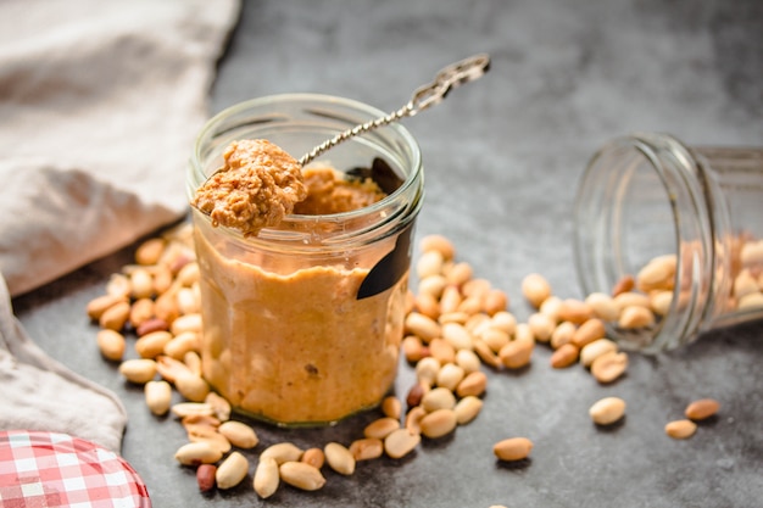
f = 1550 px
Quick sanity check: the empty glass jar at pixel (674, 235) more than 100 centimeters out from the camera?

no

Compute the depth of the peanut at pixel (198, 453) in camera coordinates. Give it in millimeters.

507

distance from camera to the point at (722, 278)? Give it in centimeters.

55.9

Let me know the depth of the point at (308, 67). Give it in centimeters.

71.9

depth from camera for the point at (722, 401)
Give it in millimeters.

553

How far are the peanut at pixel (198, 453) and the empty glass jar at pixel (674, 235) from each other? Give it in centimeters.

21.7

